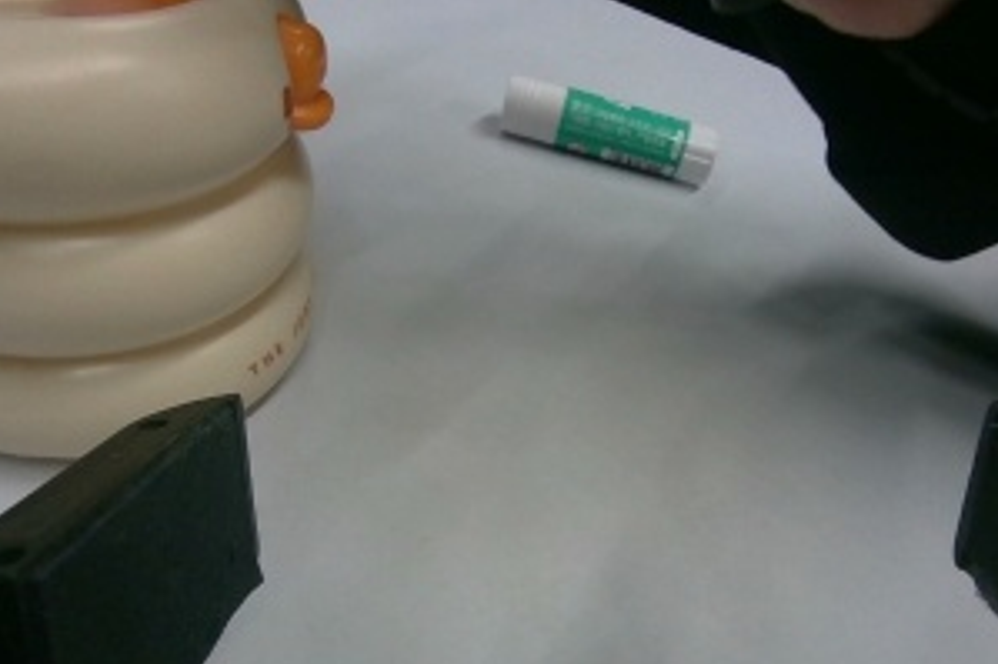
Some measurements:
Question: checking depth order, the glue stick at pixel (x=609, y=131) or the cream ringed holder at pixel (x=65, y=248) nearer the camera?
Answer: cream ringed holder

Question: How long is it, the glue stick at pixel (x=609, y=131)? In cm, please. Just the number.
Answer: 9

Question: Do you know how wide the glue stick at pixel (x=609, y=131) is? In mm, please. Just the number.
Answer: 27

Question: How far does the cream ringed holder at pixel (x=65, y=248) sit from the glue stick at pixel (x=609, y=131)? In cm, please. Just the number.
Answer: 24

